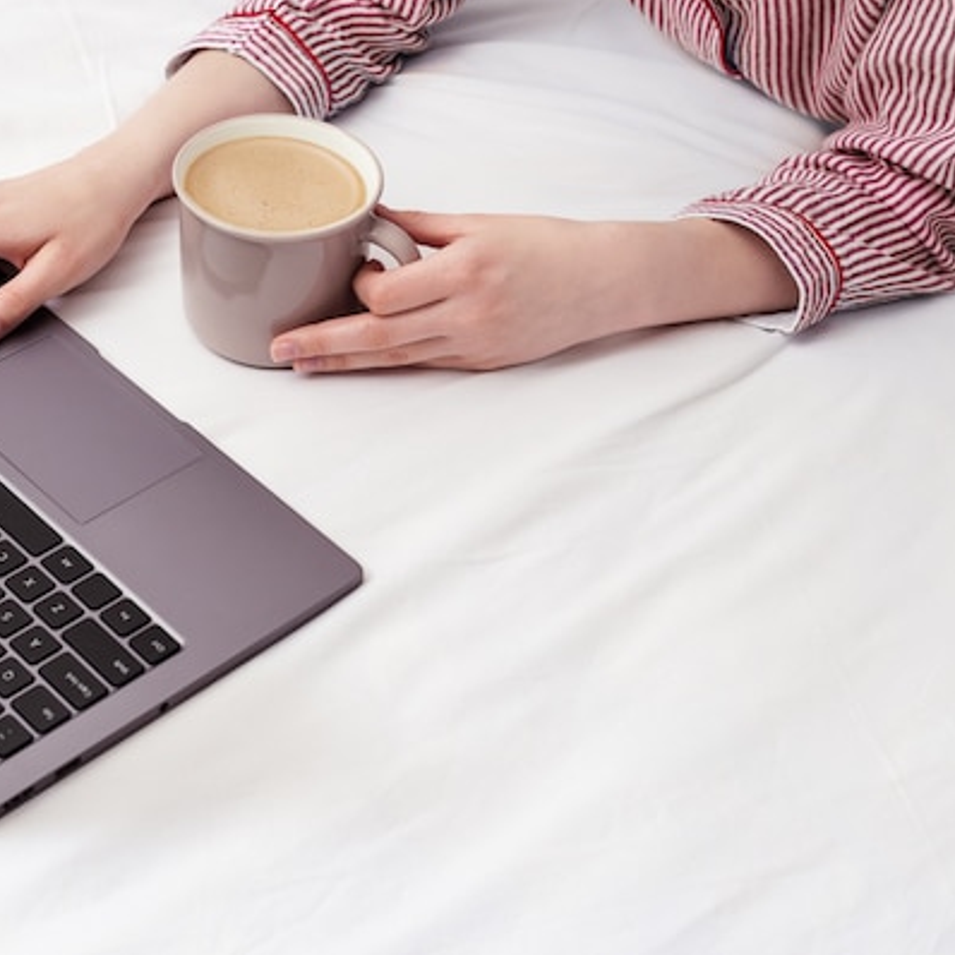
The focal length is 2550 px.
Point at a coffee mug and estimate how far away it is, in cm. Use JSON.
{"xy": [277, 229], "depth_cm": 120.0}
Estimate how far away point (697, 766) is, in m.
1.088
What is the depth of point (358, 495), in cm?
118.5
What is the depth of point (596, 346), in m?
1.273
